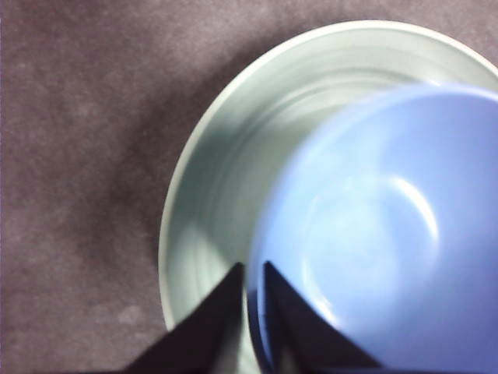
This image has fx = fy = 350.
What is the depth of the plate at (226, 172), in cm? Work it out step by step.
Actual span ~ 16.5 cm
Edge pixels: (160, 232), (436, 32)
Apparent span = sqrt((436 - 160)**2 + (232 - 32)**2) = 341 px
Distance = focal length * actual span / apparent span = 350 * 16.5 / 341 = 16.9 cm
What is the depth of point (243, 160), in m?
0.161
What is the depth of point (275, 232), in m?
0.141
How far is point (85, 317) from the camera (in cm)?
15.0
